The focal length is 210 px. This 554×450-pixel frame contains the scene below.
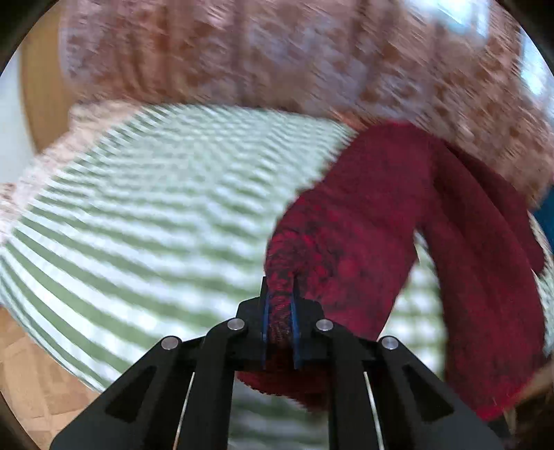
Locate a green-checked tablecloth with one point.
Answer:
(137, 207)

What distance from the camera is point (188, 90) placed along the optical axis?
417mm

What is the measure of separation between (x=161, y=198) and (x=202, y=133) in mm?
169

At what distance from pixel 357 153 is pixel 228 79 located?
0.360 metres

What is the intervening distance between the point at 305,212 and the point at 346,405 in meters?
0.143

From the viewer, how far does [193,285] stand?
0.151 m

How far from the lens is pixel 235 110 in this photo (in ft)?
1.343

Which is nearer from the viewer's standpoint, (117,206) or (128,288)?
(128,288)

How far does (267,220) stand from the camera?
0.680 ft

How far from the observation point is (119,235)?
17.6 cm

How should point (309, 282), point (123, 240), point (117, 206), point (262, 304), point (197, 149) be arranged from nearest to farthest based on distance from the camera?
point (262, 304)
point (309, 282)
point (123, 240)
point (117, 206)
point (197, 149)

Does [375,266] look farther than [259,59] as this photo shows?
No

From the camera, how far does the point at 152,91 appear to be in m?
0.418

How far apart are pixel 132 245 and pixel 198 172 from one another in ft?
0.426

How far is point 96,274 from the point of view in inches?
5.54

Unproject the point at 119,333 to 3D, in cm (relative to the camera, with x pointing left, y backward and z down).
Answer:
(11.8, -11.4, 7.6)

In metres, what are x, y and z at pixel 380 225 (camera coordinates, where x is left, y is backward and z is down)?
(-0.101, -0.189, -0.007)

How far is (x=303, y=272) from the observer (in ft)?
0.412
